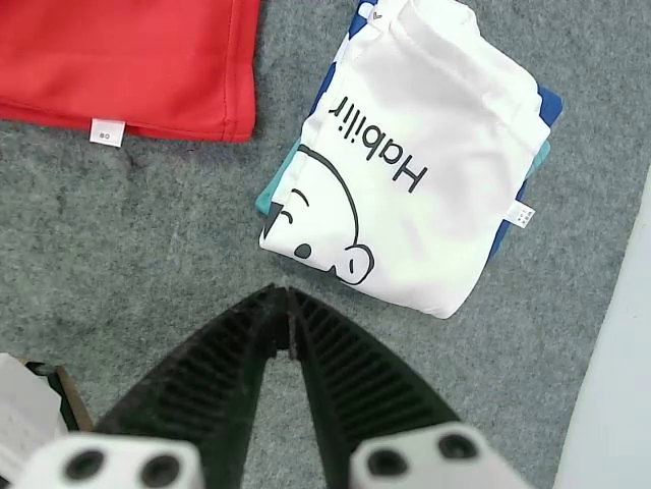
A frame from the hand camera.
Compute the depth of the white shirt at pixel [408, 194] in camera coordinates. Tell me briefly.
Looks like 28.8 centimeters.
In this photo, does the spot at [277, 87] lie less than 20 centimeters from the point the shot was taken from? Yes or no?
no
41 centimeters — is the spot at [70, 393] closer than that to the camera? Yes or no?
yes
